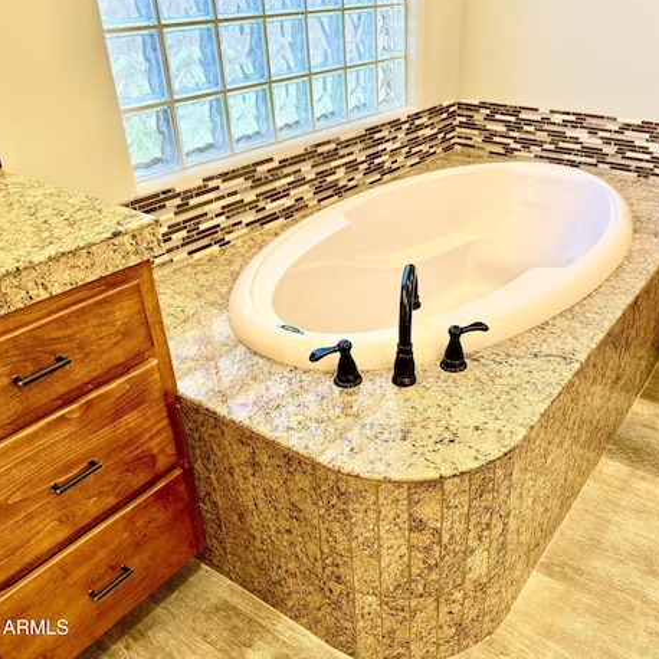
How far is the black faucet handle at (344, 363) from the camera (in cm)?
140.0
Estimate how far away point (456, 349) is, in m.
1.46
